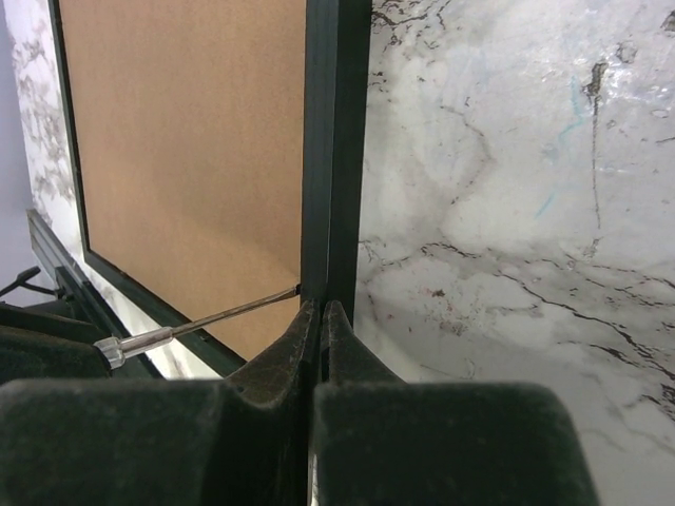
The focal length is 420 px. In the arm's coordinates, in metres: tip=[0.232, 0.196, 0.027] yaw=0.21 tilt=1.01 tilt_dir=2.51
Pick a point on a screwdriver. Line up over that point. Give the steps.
Screwdriver: at (116, 348)
Where the gripper would land: (354, 301)
Error right in the picture ≈ -0.022 m
Error up in the picture ≈ -0.002 m
Picture right, in the arm's axes = (cos(yaw), sin(yaw)) = (cos(0.21), sin(0.21)) = (0.978, 0.208)
Picture up, in the arm's axes = (-sin(yaw), cos(yaw)) = (-0.208, 0.978)
Move = error right × picture right + error up × picture up = -0.022 × (0.978, 0.208) + (-0.002) × (-0.208, 0.978) = (-0.021, -0.007) m
Target = tip + move = (0.232, 0.196) + (-0.021, -0.007) = (0.211, 0.189) m
Length of the move = √((-0.021)² + (-0.007)²) = 0.022 m
Lined up before moving (within 0.02 m)? 0.022 ≥ 0.02, so no
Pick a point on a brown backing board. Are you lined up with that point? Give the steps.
Brown backing board: at (186, 86)
Where the gripper would land: (354, 301)
Error right in the picture ≈ -0.102 m
Error up in the picture ≈ 0.093 m
Picture right, in the arm's axes = (cos(yaw), sin(yaw)) = (cos(0.21), sin(0.21)) = (0.978, 0.208)
Picture up, in the arm's axes = (-sin(yaw), cos(yaw)) = (-0.208, 0.978)
Move = error right × picture right + error up × picture up = -0.102 × (0.978, 0.208) + 0.093 × (-0.208, 0.978) = (-0.119, 0.070) m
Target = tip + move = (0.232, 0.196) + (-0.119, 0.070) = (0.113, 0.266) m
Length of the move = √((-0.119)² + 0.070²) = 0.138 m
Lined up (within 0.02 m)? 0.138 ≥ 0.02, so no
